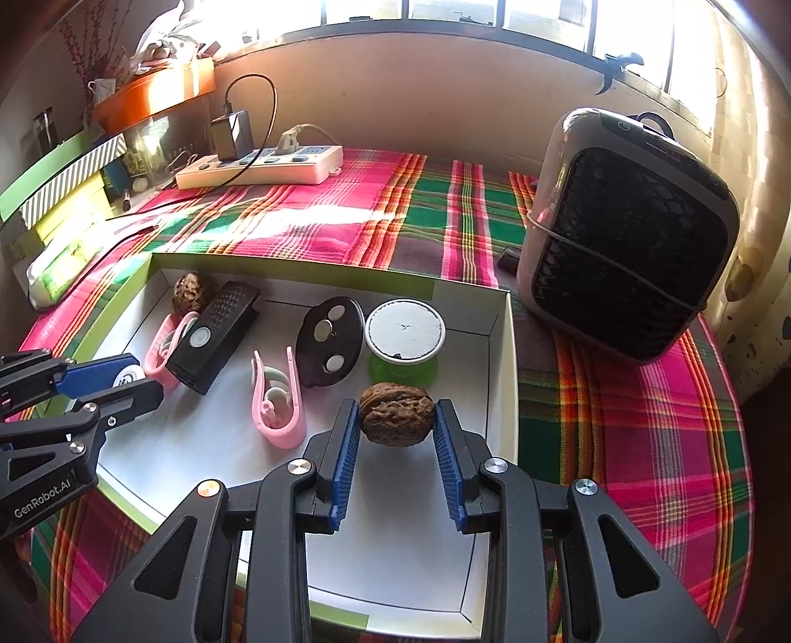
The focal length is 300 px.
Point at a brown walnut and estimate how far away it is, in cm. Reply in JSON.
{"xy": [397, 413], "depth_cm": 11.4}
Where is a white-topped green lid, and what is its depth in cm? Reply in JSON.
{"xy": [404, 342], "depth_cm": 12.5}
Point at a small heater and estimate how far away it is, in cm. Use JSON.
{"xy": [628, 248], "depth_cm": 11.0}
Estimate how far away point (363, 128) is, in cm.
41.6
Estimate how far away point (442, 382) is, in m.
0.149
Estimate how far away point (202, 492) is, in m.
0.060
